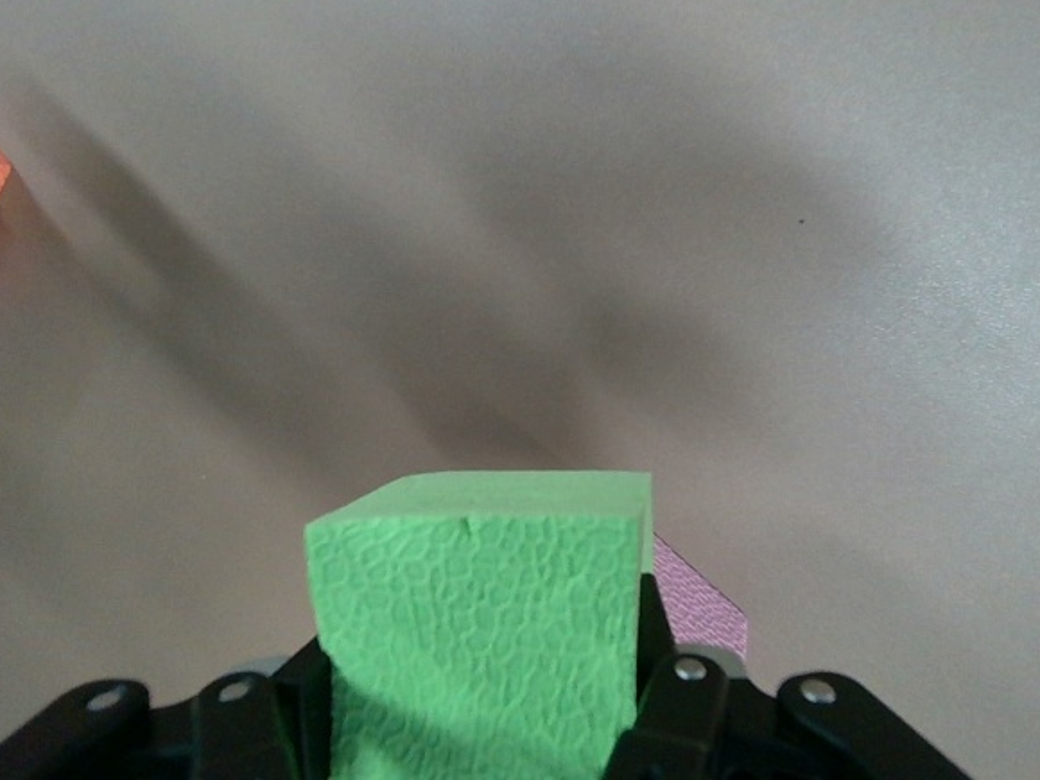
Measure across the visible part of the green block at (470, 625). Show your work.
Actual size ≈ 5.5 cm
Endpoints: (318, 625), (635, 625)
Apparent size = 635 - 318 = 317 px
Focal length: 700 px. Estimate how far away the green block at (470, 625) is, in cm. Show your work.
Distance = focal length × actual size / apparent size = 700 × 5.5 / 317 = 12.1 cm
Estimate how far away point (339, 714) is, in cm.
11.9
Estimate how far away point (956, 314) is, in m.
0.22
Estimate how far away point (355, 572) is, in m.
0.12
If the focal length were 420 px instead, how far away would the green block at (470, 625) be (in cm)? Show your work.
Distance = focal length × actual size / apparent size = 420 × 5.5 / 317 = 7.3 cm
